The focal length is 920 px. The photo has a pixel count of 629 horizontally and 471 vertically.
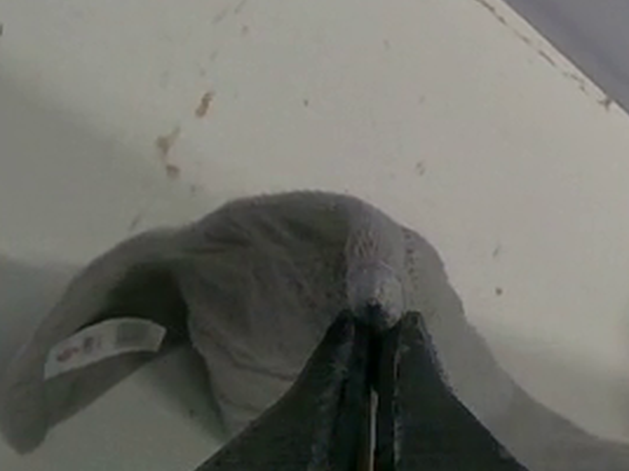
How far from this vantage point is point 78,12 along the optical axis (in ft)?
1.452

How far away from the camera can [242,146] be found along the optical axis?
49.7 cm

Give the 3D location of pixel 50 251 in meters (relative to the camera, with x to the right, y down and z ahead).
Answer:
(-0.116, 0.006, 0.427)

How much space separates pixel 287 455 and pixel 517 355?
566 millimetres

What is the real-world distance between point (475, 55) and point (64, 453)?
1.228ft

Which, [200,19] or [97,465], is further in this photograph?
[200,19]

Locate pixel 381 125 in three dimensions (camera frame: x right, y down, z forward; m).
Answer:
(0.042, -0.069, 0.565)

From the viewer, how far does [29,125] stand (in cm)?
42.4

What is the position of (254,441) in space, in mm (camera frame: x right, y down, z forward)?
(-6, 20, 93)

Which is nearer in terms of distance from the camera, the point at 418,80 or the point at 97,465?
the point at 97,465

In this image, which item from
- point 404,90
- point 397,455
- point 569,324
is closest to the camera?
point 397,455

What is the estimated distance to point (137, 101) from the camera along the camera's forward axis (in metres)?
0.459

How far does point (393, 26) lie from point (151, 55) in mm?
178

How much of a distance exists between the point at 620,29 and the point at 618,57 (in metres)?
0.039

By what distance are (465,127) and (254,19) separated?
18.0cm

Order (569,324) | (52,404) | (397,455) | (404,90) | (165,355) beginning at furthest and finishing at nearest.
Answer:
(569,324) → (404,90) → (165,355) → (52,404) → (397,455)

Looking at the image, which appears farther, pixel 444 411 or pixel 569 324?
pixel 569 324

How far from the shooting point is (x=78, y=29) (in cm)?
44.2

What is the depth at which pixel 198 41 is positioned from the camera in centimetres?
48.4

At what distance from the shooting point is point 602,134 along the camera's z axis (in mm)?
728

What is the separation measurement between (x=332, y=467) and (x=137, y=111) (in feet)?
1.287

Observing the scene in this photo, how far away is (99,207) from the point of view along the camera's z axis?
44.3 centimetres

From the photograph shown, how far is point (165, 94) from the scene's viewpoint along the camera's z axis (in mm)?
470
